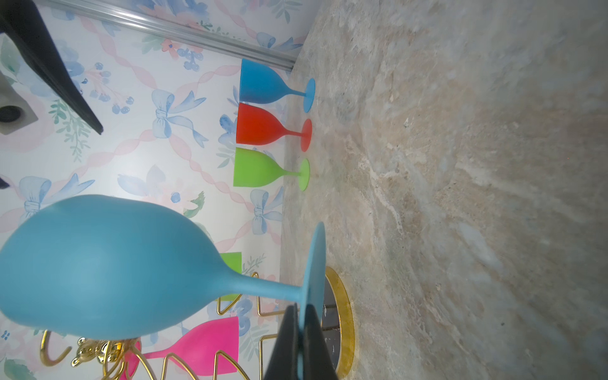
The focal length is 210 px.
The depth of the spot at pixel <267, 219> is 72.7 centimetres.
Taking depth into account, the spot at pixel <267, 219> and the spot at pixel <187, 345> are 41.4 centimetres apart.
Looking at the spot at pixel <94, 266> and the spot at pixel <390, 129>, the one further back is the spot at pixel <390, 129>.
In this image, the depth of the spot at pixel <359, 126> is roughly 31.3 centimetres.
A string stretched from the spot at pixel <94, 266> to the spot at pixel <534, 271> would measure 23.0 centimetres.
